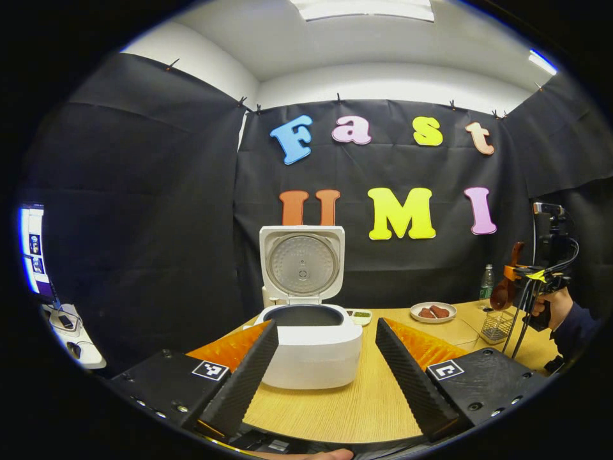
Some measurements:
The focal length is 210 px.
Estimate, in the real 3D scene, the distance from the spot at (263,127) to the rice cooker at (309,345). Roughly is fine.
Approximately 1298mm
Need depth of the rice cooker at (309,345) from the camera. Roughly is fine.
Approximately 269mm
Find the real distance, not the image one, between the spot at (297,282) and the spot at (221,109). Roughly is fine.
Approximately 1140mm
